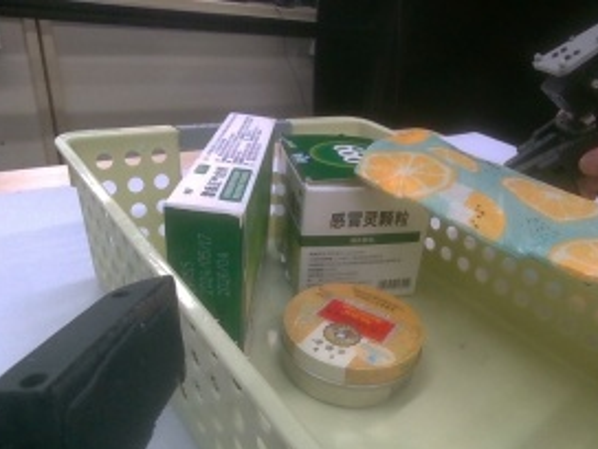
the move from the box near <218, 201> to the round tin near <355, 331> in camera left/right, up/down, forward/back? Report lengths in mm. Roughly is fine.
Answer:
right: 50, then down: 55, then forward: 57
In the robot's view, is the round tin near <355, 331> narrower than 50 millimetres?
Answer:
no
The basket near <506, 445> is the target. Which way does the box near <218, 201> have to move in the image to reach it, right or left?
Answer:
right
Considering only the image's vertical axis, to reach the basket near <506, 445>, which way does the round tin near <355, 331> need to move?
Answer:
down
